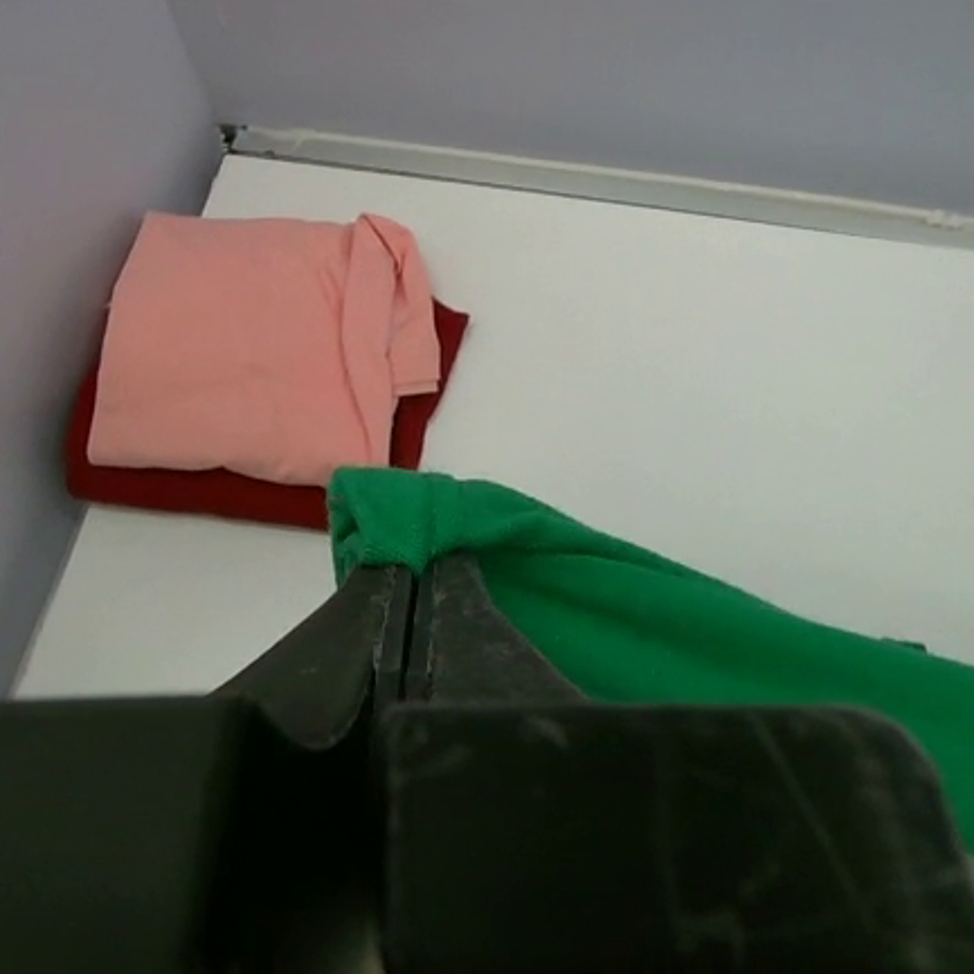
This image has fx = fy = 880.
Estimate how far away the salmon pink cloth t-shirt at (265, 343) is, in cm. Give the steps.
Actual size ≈ 22.9 cm
Endpoints: (108, 328), (438, 360)
Size in pixels = √((438 - 108)² + (360 - 328)²) = 332 px
Distance = focal length · actual size / size in pixels = 880 · 22.9 / 332 = 60.7 cm
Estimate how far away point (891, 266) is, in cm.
67.7
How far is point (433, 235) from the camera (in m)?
0.708
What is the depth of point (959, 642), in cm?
55.5
